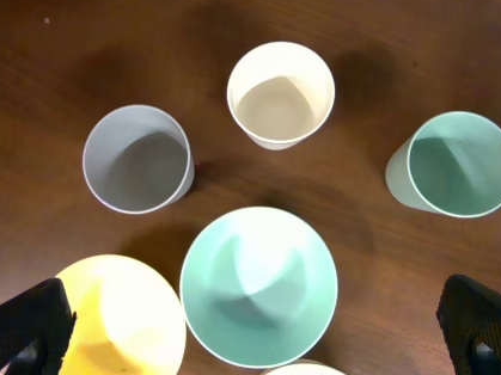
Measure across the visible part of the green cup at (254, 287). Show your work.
Actual size ≈ 12.0 cm
Edges: (181, 287), (336, 287)
Size in pixels = 336 − 181 = 155 px
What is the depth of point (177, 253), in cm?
34.7
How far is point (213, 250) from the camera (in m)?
0.335
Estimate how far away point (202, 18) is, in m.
0.384
